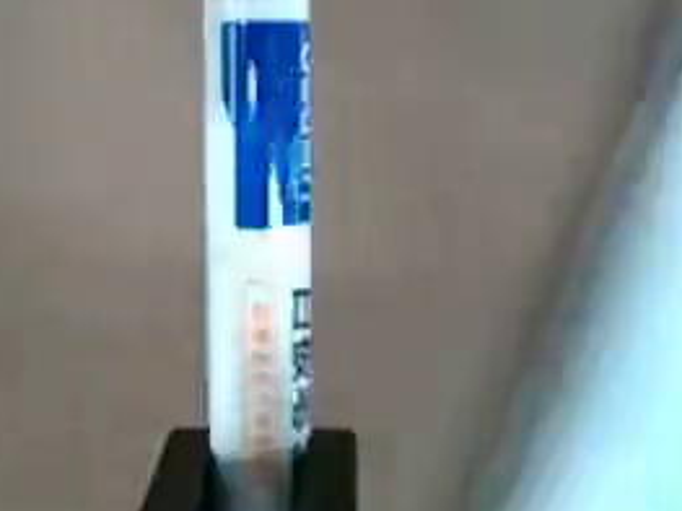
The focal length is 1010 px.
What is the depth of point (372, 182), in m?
0.247
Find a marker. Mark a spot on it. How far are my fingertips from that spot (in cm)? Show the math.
Where the fingertips would meet: pixel (265, 483), depth ≈ 15.6 cm
Marker: pixel (258, 156), depth ≈ 13.5 cm
Forward = object depth - fingertip depth = 13.5 - 15.6 = -2.1 cm
Right of the fingertips ≈ 0.0 cm
Down from the fingertips ≈ -5.1 cm
Total distance = √(forward² + right² + down²) = √((-2.1)² + 0.0² + (-5.1)²) = 5.5 cm
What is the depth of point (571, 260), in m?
0.263
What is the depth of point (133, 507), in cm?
26.8
